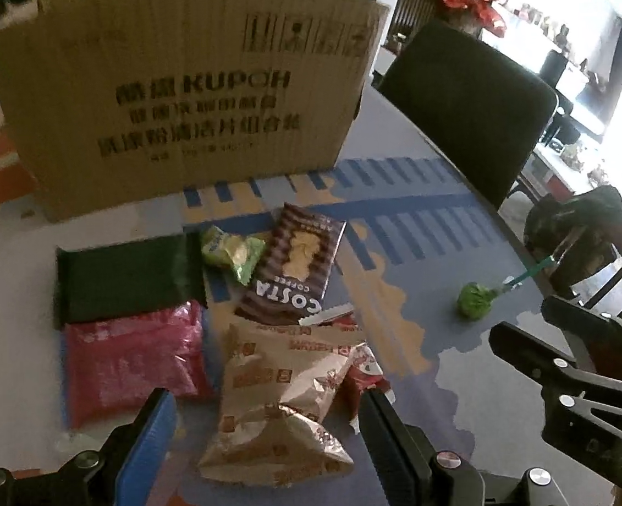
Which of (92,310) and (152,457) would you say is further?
(92,310)

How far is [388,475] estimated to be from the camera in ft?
0.25

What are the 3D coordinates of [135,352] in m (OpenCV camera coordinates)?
(-0.082, 0.045, 0.137)

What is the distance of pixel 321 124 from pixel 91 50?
0.16 m

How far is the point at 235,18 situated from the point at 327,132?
0.379 feet

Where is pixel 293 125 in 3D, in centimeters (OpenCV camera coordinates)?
(-1.0, -8.9, 22.5)

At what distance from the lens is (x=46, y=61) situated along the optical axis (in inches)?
4.31

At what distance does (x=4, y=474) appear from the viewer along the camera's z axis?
43 mm

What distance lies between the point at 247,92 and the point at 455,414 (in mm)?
228

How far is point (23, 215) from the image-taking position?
189 millimetres

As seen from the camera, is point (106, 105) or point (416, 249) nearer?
point (106, 105)

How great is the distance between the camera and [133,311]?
0.16 metres

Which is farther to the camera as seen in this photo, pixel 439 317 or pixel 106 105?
pixel 439 317

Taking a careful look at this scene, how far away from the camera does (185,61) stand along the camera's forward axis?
0.15 metres

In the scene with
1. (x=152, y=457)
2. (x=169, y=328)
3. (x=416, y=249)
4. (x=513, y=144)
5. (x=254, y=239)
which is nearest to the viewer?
(x=152, y=457)

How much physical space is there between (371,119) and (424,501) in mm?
382

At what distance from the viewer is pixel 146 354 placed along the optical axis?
0.14 meters

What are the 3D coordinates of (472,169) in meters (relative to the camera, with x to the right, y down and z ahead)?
(0.336, -0.182, 0.633)

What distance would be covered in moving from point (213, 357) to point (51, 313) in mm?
103

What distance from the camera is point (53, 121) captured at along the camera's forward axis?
0.448ft

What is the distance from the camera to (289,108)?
0.21 meters

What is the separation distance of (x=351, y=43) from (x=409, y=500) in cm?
22.6

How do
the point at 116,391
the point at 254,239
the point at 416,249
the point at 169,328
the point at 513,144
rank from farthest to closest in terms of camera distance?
the point at 513,144 > the point at 416,249 > the point at 254,239 > the point at 169,328 > the point at 116,391
